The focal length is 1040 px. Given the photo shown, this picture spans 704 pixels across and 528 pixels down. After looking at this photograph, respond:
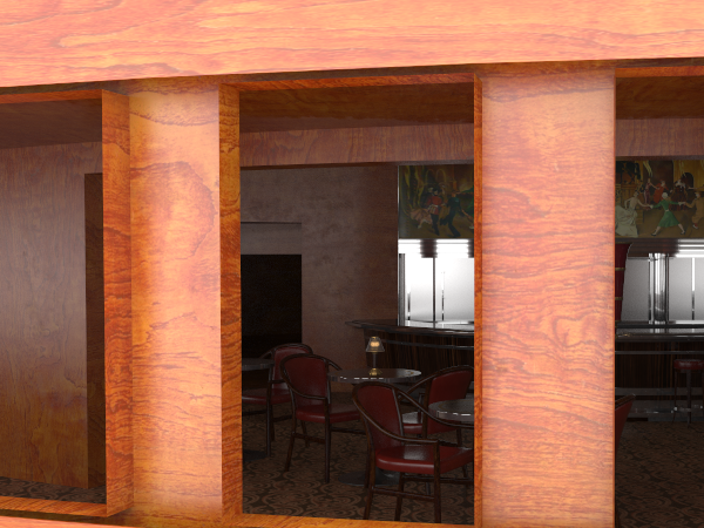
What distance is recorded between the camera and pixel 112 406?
3608mm

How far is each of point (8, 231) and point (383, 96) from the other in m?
3.50

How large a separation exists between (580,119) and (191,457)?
175cm

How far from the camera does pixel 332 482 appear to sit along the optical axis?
274 inches

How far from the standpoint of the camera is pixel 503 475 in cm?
332

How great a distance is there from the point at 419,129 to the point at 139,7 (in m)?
2.70

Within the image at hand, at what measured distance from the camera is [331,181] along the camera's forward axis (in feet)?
49.5

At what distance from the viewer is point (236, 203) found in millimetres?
3553

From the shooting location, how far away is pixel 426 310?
50.6 ft

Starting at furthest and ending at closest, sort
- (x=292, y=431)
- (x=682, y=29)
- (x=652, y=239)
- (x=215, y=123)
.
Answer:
(x=652, y=239) > (x=292, y=431) > (x=215, y=123) > (x=682, y=29)

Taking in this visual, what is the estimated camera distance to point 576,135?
326 centimetres

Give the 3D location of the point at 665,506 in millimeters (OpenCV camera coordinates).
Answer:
(1885, 1457, 6089)

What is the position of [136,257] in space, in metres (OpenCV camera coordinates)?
(-0.75, -0.02, 3.71)

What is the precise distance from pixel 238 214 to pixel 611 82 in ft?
4.29

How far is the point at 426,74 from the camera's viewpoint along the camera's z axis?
3385 mm

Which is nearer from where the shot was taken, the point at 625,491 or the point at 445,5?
the point at 445,5

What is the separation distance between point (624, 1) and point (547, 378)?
118 cm

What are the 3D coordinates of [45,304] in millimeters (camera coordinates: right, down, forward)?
(-2032, 272, 7125)

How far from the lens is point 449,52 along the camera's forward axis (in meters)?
3.14

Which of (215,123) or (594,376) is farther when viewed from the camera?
(215,123)

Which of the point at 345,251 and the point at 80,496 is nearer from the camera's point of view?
the point at 80,496

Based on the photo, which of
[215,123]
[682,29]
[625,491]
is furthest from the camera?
[625,491]

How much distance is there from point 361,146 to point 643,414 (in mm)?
7179
